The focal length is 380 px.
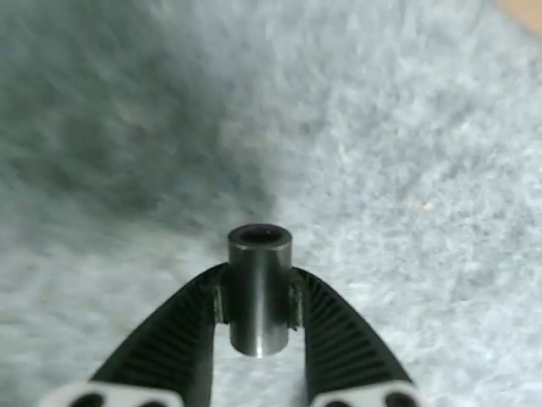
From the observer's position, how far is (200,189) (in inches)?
5.29

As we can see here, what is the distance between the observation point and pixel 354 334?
0.307 feet

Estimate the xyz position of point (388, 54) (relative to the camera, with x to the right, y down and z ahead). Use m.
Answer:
(0.039, -0.055, 0.142)

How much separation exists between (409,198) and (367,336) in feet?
0.236

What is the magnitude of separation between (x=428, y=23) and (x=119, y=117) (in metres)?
0.116

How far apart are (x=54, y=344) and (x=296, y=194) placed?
99 mm

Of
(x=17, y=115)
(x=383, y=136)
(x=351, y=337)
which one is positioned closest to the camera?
(x=351, y=337)

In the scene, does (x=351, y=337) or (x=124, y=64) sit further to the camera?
(x=124, y=64)

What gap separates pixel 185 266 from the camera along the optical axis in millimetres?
136

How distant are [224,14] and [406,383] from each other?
122 millimetres

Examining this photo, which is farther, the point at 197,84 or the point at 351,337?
the point at 197,84

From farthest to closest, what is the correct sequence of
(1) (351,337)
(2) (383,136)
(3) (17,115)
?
(2) (383,136)
(3) (17,115)
(1) (351,337)

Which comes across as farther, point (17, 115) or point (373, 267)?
point (373, 267)

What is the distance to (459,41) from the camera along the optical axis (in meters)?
0.146

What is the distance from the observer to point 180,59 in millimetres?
129

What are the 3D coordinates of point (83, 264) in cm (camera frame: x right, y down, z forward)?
(-6.7, 2.1, 13.0)

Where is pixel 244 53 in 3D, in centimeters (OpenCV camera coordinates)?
(-1.3, -5.2, 13.2)

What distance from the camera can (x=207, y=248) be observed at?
13.7 cm

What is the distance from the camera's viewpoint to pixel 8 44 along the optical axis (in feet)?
0.392

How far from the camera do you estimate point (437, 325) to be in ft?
0.509

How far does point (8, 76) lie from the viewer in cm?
12.0

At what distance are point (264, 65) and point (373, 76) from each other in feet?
0.133
